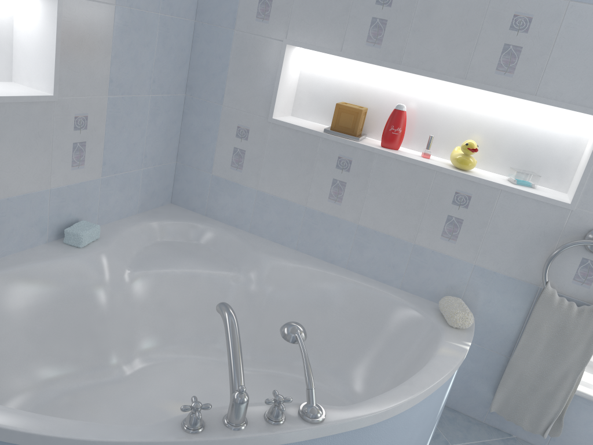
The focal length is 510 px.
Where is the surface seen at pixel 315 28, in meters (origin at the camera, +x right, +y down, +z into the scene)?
(0.08, -0.80, 2.11)

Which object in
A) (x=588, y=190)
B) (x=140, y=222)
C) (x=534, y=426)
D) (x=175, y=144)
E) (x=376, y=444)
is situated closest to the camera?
(x=376, y=444)

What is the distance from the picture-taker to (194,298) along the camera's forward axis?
7.19 feet

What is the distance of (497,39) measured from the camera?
1.85 metres

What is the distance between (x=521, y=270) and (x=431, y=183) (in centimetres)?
48

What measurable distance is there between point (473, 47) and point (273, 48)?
82cm

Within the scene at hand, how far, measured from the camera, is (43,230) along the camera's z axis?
6.28 ft

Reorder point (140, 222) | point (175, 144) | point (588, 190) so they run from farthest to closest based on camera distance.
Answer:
point (175, 144) → point (140, 222) → point (588, 190)

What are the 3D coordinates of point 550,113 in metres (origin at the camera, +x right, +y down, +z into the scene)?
(0.99, -0.43, 2.01)

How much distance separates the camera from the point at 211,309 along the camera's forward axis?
7.26 ft

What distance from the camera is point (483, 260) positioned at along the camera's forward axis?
205 cm

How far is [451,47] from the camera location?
192cm

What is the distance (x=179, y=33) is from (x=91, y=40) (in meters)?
0.51

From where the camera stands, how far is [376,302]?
218 cm

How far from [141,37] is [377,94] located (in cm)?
102

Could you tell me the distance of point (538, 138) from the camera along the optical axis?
2044mm

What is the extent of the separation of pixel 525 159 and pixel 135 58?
163 cm

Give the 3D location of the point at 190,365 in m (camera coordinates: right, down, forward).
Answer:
(-0.44, 0.59, 2.13)

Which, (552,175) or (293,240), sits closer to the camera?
(552,175)

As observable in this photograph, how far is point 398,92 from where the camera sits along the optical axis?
2.22 metres

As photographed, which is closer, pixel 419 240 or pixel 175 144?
pixel 419 240

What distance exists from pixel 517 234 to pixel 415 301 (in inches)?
19.1

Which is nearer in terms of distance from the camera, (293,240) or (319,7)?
(319,7)
